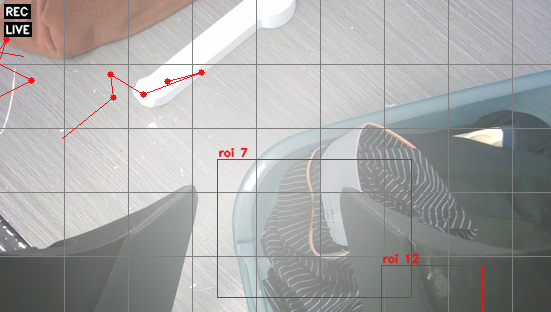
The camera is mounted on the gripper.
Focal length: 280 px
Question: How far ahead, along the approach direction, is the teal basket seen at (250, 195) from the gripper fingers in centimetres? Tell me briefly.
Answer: 4.3 cm in the pointing direction.

